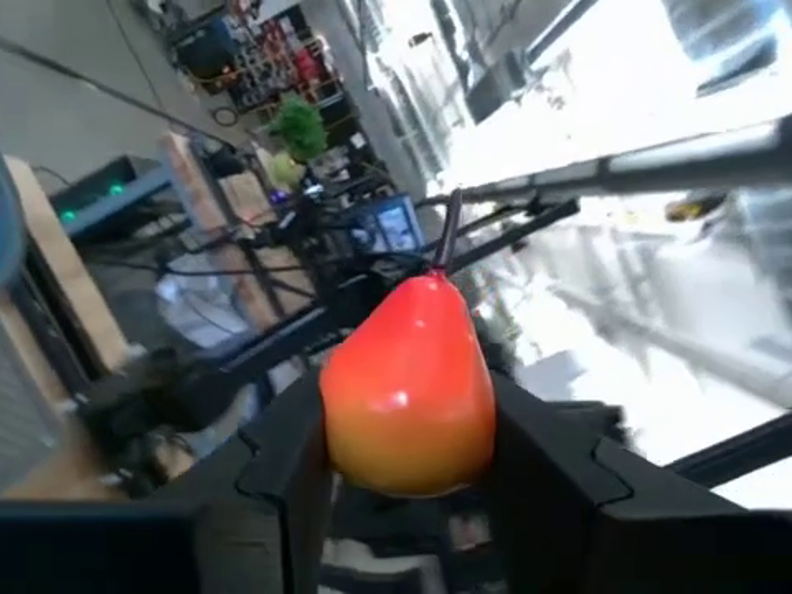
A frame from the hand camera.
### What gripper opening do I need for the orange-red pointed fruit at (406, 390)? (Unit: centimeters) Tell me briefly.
Something like 2.7 cm.

